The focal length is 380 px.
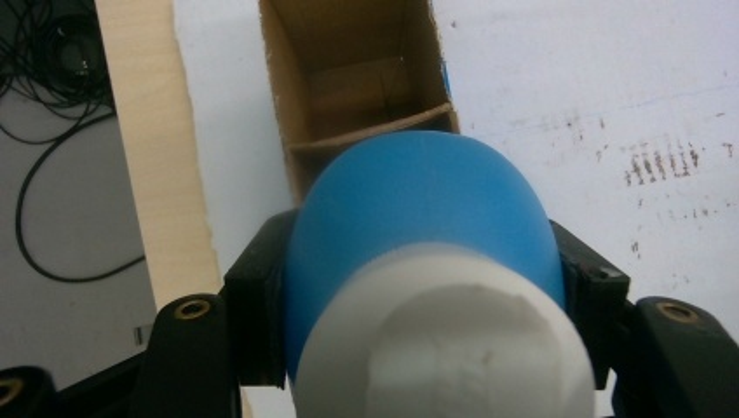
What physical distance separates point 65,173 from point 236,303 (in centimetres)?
129.6

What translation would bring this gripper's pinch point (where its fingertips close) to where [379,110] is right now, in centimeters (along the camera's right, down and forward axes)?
(-0.1, -10.4, 25.5)

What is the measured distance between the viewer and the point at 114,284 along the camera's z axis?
106.1 centimetres

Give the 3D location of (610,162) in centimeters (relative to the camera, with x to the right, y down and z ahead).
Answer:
(23.5, -4.5, 36.6)

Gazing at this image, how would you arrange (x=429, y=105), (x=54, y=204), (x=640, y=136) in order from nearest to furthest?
(x=429, y=105) < (x=640, y=136) < (x=54, y=204)

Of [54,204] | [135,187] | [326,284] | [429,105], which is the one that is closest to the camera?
[326,284]

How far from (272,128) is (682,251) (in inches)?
16.58

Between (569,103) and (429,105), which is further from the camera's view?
(569,103)

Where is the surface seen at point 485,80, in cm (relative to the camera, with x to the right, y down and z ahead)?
(11.3, -12.6, 36.9)

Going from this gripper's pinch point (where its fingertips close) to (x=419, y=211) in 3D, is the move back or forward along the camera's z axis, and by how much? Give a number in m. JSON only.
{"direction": "back", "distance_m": 0.043}

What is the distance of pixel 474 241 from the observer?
6.9 centimetres

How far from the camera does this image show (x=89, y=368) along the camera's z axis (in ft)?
3.506

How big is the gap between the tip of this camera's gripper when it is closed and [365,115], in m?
0.274

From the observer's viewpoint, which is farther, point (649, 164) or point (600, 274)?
point (649, 164)

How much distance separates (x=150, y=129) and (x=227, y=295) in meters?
0.393

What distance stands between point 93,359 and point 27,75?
2.663 ft

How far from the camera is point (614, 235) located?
368mm

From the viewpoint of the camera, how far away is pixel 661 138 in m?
0.364

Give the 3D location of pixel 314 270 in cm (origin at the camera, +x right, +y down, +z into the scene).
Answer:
(-1.1, 1.2, 7.3)

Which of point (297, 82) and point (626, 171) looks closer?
point (297, 82)

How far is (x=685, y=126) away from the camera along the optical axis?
0.363 metres

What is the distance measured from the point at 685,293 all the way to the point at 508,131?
9.28 inches

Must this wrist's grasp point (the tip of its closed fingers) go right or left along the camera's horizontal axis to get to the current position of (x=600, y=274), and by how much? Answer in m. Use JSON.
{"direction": "right", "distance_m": 0.036}

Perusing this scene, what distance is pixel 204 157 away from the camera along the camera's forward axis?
385 mm

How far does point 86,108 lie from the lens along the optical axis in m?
1.046

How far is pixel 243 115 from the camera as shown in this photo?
38.1 centimetres

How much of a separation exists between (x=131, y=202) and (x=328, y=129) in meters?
0.926
